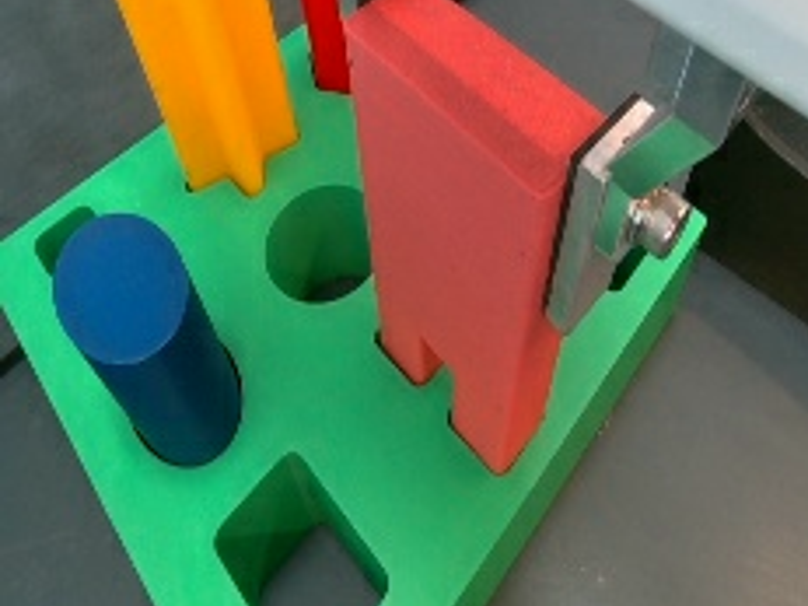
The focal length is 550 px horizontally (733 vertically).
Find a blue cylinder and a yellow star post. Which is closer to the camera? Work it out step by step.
Blue cylinder: pixel (141, 327), depth ~ 15.7 cm
Yellow star post: pixel (197, 12), depth ~ 20.1 cm
Depths: 15.7 < 20.1
Answer: blue cylinder
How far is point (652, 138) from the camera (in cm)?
9.6
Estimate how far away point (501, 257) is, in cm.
12.8
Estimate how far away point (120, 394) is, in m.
0.16
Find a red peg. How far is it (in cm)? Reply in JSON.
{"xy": [323, 1], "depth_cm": 25.7}
